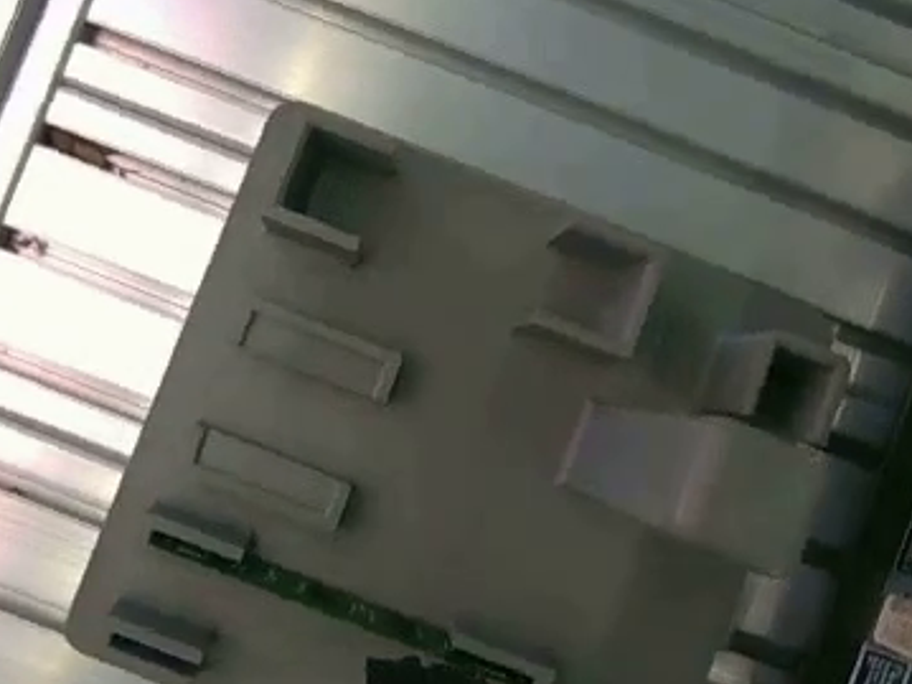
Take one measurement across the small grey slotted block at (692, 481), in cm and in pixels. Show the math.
True size ≈ 2.8 cm
Edges: (672, 535), (718, 417)
Apparent size = √((718 - 672)² + (535 - 417)²) = 127 px
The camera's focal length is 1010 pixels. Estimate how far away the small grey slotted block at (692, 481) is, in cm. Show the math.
Depth = focal length · true size / apparent size = 1010 · 2.8 / 127 = 22.3 cm
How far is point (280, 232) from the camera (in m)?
0.34
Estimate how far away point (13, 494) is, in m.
0.36
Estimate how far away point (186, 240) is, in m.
0.36
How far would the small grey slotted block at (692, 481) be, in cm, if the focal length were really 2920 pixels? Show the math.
Depth = focal length · true size / apparent size = 2920 · 2.8 / 127 = 64.4 cm
